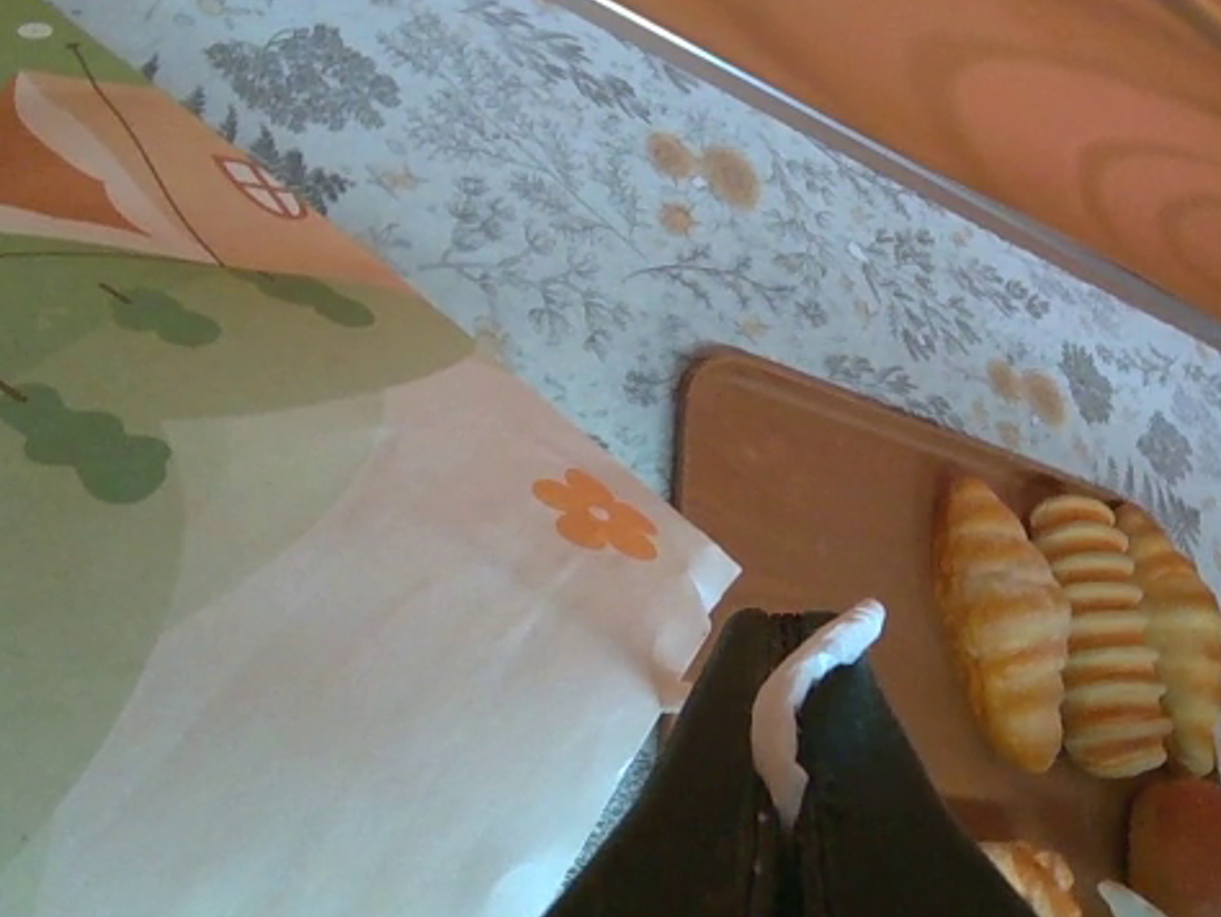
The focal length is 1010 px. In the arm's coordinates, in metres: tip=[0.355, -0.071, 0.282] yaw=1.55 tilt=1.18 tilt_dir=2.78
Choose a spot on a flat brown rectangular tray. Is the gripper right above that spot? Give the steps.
Flat brown rectangular tray: pixel (789, 495)
Spot straight below the gripper: (309, 816)
Error right in the picture ≈ 0.222 m
Error up in the picture ≈ 0.169 m
Picture right, in the arm's axes = (cos(yaw), sin(yaw)) = (cos(1.55), sin(1.55)) = (0.021, 1.000)
Picture up, in the arm's axes = (-sin(yaw), cos(yaw)) = (-1.000, 0.021)
Move = error right × picture right + error up × picture up = 0.222 × (0.021, 1.000) + 0.169 × (-1.000, 0.021) = (-0.164, 0.226) m
Target = tip + move = (0.355, -0.071) + (-0.164, 0.226) = (0.191, 0.155) m
Distance to move = √((-0.164)² + 0.226²) = 0.279 m
Lined up (within 0.02 m)? 0.279 ≥ 0.02, so no
